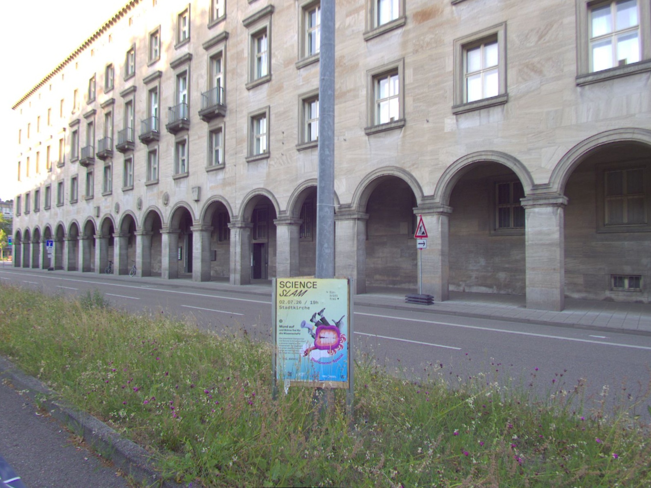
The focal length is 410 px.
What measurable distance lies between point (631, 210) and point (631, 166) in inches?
57.8

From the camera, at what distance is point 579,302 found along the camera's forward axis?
14.2m

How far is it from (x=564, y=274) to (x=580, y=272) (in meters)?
3.06

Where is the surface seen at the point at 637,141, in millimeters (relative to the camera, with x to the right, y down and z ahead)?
(8591, -2743, 11760)

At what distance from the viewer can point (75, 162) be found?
1432 inches

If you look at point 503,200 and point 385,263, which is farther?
point 385,263

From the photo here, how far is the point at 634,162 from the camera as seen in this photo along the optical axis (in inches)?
559

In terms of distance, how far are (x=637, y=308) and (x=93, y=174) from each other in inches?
1448

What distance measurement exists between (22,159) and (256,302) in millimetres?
48611

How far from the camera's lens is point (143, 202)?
92.7 ft

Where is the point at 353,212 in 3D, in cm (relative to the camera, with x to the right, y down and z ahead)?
(114, -127, 1701)

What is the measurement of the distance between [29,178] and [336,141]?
184ft

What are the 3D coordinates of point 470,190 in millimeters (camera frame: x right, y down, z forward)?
(6061, -2175, 17494)

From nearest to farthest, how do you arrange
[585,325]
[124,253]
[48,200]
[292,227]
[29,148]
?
[585,325], [292,227], [124,253], [48,200], [29,148]

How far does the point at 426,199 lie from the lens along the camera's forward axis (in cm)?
1494

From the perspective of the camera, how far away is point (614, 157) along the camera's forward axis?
574 inches

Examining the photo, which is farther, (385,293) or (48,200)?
(48,200)

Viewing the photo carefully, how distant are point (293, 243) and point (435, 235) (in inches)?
282

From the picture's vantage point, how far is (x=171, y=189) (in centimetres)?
2588

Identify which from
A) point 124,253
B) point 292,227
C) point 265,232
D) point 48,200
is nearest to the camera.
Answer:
point 292,227

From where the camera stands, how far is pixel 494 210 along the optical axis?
667 inches

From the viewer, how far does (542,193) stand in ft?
41.8

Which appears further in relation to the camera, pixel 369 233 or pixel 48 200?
pixel 48 200
